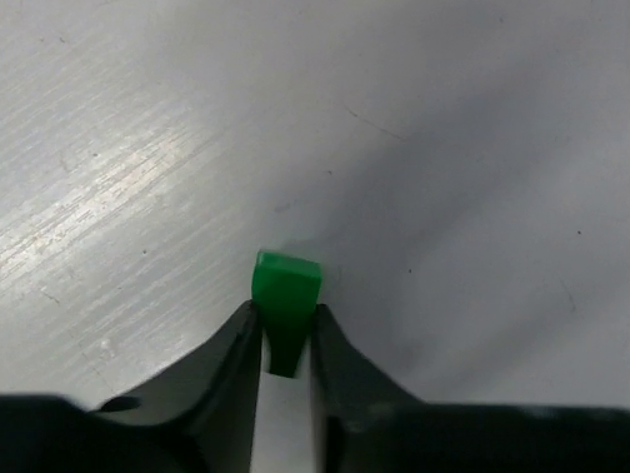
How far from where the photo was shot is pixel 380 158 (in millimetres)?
141

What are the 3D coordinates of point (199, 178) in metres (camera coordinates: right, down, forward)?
(-0.033, -0.017, 0.140)

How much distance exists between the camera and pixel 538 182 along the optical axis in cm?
14.5

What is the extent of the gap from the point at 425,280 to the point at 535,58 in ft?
0.23

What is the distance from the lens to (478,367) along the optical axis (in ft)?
0.52

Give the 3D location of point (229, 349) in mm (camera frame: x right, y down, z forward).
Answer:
(-18, 24, 101)

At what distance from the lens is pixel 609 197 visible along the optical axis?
0.15m

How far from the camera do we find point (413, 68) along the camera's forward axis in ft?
0.45

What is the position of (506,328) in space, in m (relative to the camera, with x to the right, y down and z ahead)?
(0.061, 0.029, 0.155)

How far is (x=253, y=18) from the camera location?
13.2 centimetres

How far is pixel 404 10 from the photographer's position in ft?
0.44

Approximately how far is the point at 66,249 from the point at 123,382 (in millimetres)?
46

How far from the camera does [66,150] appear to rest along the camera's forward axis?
0.449ft

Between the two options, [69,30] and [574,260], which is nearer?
[69,30]

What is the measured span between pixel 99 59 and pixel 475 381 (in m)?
0.15

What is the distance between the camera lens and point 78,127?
13.6 centimetres

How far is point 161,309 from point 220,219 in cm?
3.4

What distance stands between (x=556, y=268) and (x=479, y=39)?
2.83 inches

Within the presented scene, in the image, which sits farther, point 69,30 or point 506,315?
point 506,315
